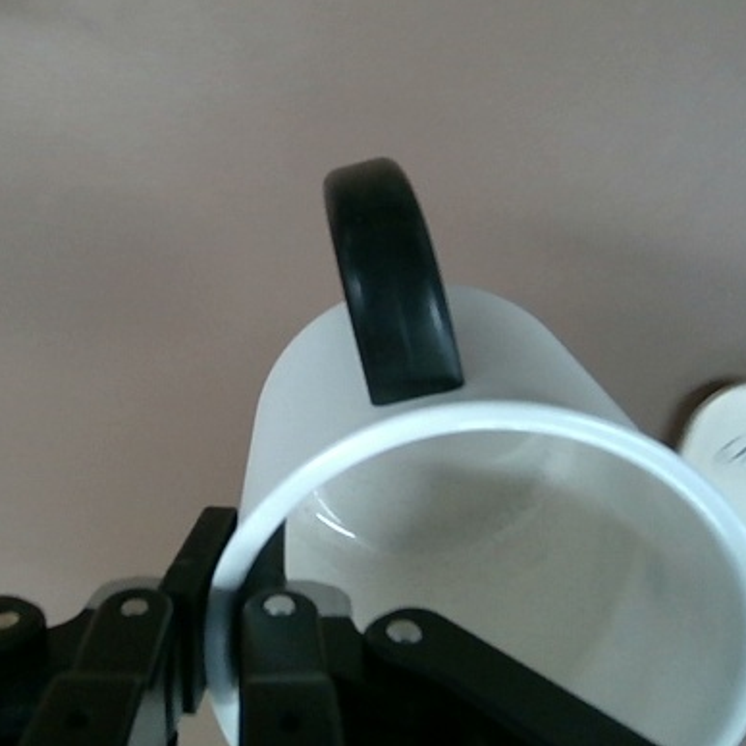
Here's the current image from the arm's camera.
In real life, the handle at (x=380, y=238) is about 4.2 centimeters long.
Side to side, the width of the handle at (x=380, y=238) is about 1.5 centimeters.
The range from the camera to the cup is 20.4 centimeters.
